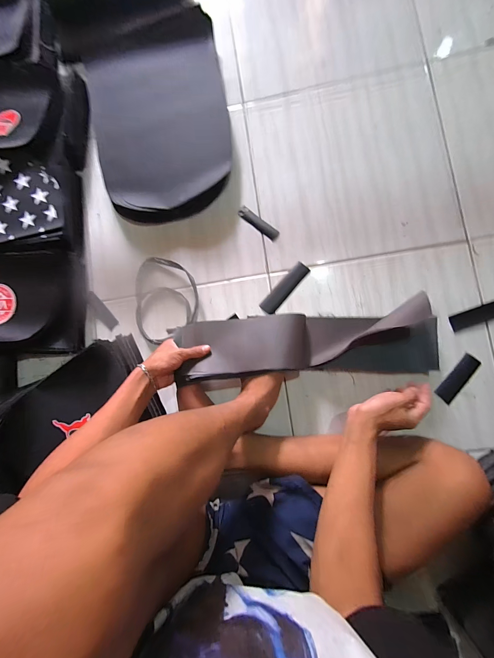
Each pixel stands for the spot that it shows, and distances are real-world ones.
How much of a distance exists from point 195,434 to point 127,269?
1.574 ft

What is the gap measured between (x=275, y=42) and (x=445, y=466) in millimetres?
914

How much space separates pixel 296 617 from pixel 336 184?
680 mm

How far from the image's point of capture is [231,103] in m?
0.624

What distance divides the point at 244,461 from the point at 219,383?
160mm

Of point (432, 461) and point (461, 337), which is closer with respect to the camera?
point (432, 461)

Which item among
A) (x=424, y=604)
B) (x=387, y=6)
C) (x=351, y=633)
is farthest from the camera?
(x=387, y=6)

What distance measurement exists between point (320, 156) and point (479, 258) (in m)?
0.382

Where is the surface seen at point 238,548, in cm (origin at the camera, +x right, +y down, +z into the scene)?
(-1.2, 31.3, 39.5)

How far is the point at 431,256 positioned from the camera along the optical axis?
1.812 ft

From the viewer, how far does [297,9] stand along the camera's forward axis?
63.1cm

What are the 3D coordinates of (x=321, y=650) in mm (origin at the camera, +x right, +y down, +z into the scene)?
(62, 266, 229)

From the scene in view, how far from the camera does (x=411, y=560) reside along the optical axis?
0.379m

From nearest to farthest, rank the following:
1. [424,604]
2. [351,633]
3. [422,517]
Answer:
[351,633], [422,517], [424,604]

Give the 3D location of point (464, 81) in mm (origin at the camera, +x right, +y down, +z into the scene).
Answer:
(450, -513, 573)

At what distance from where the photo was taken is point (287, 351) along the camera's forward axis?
526 millimetres

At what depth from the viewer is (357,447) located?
0.409 meters

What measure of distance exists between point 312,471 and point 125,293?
0.521 metres

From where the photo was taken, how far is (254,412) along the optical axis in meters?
0.436

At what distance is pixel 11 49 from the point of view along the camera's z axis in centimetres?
64.3

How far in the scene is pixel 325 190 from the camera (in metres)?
0.591

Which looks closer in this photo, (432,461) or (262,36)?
(432,461)

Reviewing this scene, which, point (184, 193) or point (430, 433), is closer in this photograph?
point (430, 433)
